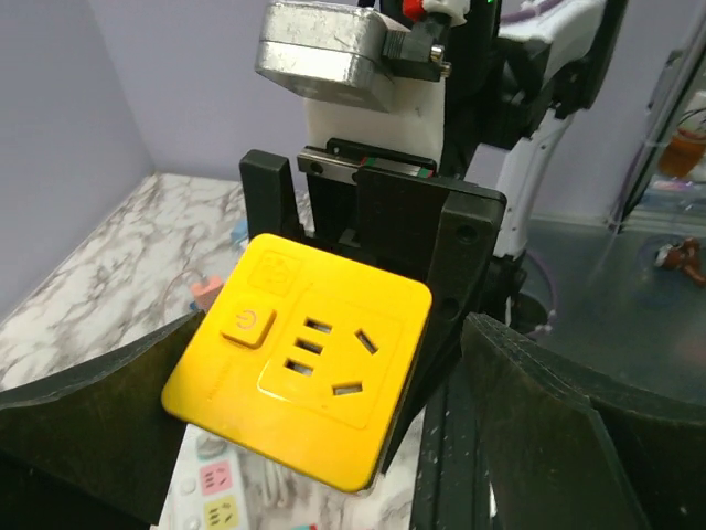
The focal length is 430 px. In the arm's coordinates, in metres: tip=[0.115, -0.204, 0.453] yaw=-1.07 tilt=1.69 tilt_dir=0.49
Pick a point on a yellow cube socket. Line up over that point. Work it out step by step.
Yellow cube socket: at (292, 370)
Going straight down, the gripper lands: below the image
Offset right in the image ≈ -0.010 m
Offset up in the image ≈ -0.031 m (measured parallel to the ground, though from here the point appears above the landing spot)
Image right, in the arm's axes = (cos(yaw), sin(yaw)) = (cos(-1.07), sin(-1.07)) = (0.480, -0.877)
Image up, in the arm's axes = (-sin(yaw), cos(yaw)) = (0.877, 0.480)
Move = offset right × image right + offset up × image up = -0.010 × (0.480, -0.877) + (-0.031) × (0.877, 0.480) = (-0.032, -0.006) m
New position = tip + move = (0.115, -0.204) + (-0.032, -0.006) = (0.083, -0.210) m
Distance to move = √((-0.032)² + (-0.006)²) = 0.033 m
Lined up before moving (within 0.02 m)? 0.033 ≥ 0.02, so no
